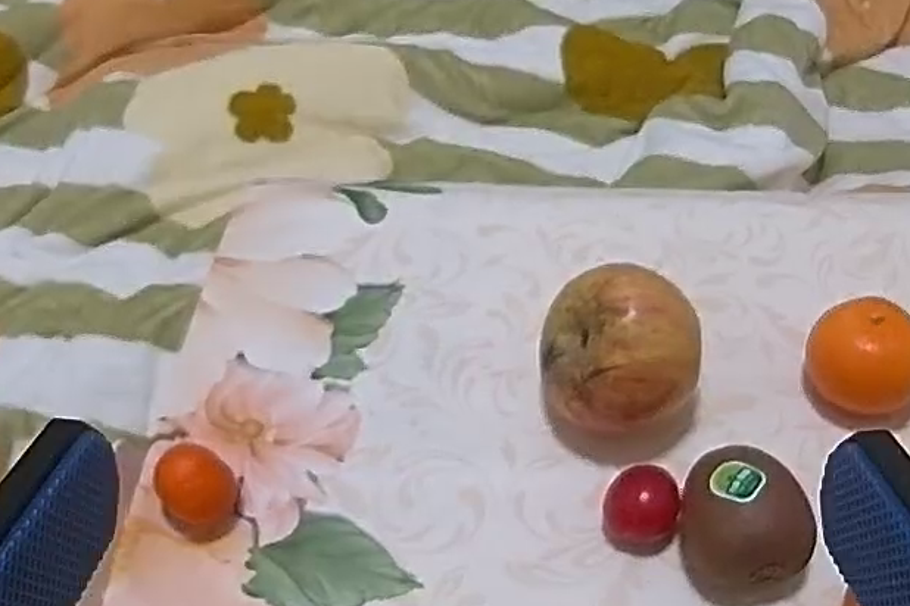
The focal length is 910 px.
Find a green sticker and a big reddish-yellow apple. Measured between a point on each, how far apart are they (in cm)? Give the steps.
Green sticker: at (738, 480), depth ≈ 32.2 cm
Big reddish-yellow apple: at (620, 347), depth ≈ 35.1 cm
Gap in the image plane ≈ 6.4 cm
Depth gap = 35.1 − 32.2 = 2.9 cm
Distance = √(gap in the image plane² + depth gap²) = √(6.4² + 2.9²) = 7.0 cm
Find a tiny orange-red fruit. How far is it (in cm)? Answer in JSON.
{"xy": [196, 484], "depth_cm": 33.9}
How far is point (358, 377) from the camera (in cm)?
41.7
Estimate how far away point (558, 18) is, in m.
0.94
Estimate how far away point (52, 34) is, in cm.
93.3
